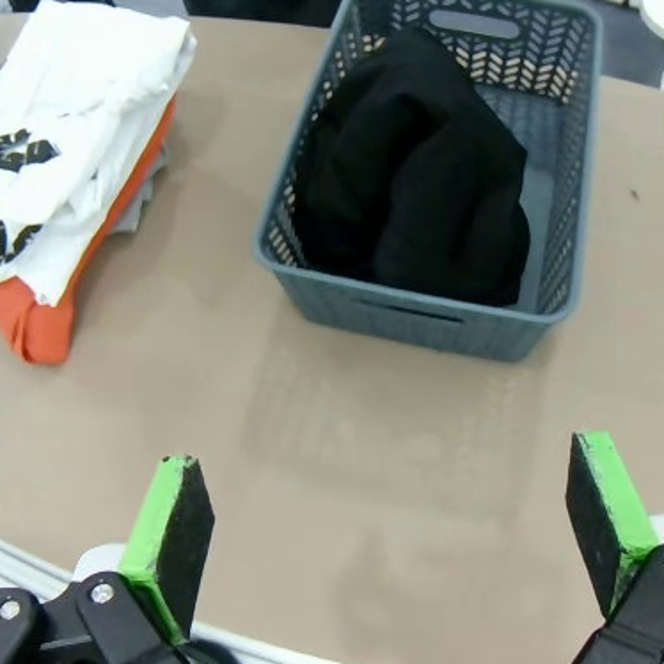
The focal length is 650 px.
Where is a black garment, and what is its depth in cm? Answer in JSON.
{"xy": [412, 190], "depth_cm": 41.8}
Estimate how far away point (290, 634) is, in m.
0.445
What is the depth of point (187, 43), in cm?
49.4
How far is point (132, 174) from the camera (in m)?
0.538
